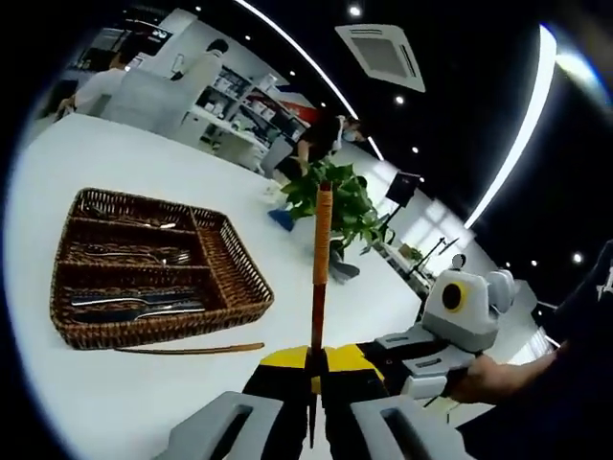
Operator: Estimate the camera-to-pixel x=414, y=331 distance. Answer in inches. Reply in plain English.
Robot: It's 6.8 inches away.
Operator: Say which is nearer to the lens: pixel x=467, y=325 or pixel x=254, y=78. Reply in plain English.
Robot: Should be pixel x=467, y=325.
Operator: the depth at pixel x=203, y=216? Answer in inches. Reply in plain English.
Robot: Pixel x=203, y=216 sits about 15.7 inches away.
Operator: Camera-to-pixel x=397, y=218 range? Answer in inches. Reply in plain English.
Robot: Roughly 164.1 inches.
